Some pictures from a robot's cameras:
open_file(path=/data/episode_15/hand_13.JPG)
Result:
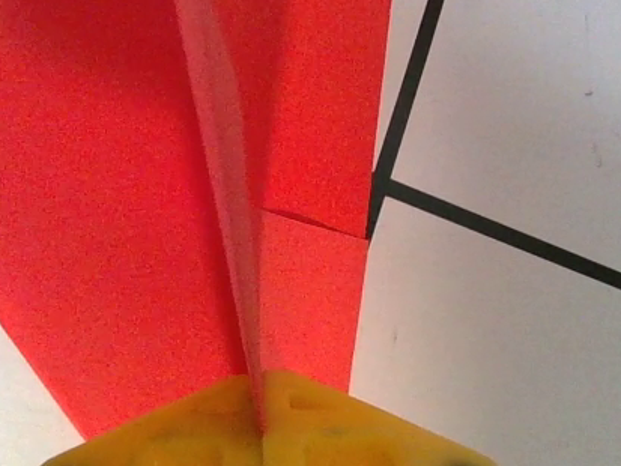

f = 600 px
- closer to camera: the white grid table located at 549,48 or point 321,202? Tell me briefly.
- Point 321,202.
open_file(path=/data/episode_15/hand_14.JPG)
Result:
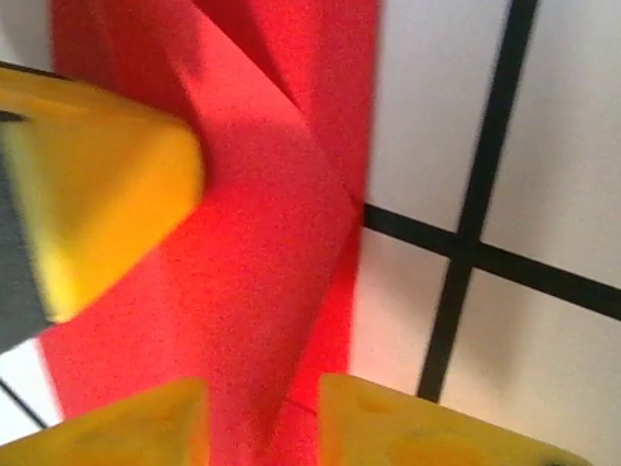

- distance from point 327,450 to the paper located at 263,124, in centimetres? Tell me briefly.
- 5.5 centimeters
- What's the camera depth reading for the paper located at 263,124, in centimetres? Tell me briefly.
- Roughly 10.5 centimeters from the viewpoint.
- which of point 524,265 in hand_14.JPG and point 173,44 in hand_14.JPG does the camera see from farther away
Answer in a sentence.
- Point 173,44 in hand_14.JPG is further away.
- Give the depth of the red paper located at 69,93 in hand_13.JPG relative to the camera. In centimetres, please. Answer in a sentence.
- The depth is 11.2 centimeters.
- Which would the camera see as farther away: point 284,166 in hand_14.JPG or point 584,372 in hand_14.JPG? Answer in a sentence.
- Point 284,166 in hand_14.JPG, it's more distant.
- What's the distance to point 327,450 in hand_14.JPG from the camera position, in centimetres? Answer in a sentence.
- The depth is 9.1 centimeters.
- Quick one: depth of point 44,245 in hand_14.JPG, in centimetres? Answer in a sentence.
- It's 9.1 centimeters away.
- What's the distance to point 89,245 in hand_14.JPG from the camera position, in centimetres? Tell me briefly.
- About 9.6 centimeters from the camera.
